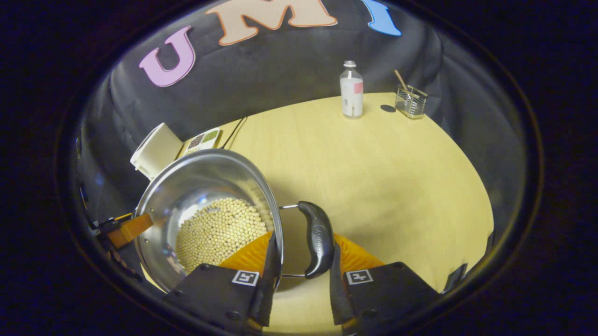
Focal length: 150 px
**Question:** Seen from the camera, which is farther off, the point at <218, 177> or the point at <323, 220>?
**Answer:** point at <218, 177>

**Question:** does the point at <311, 94> sit further than 8.8 inches away from the lens
Yes or no?
**Answer:** Yes

**Question:** What's the as-the-crow-flies distance from the point at <389, 133> to the point at <218, 177>, in inches?
**Answer:** 15.9

**Question:** Please tell me the depth of the point at <309, 160> as seen from the camera. (Unit: inches)
**Answer:** 13.0

**Question:** Please tell me the depth of the point at <346, 133> as seen from the camera. (Unit: inches)
**Answer:** 14.2

**Question:** What is the Euclidean distance between the point at <323, 220> and the point at <346, 133>, in inches?
**Answer:** 12.1

**Question:** Along the viewing direction, how far away is the point at <389, 133>, in inches?
**Answer:** 13.2

**Question:** I want to know how far the point at <240, 169> is from the camera. (Unit: inches)
**Answer:** 6.7

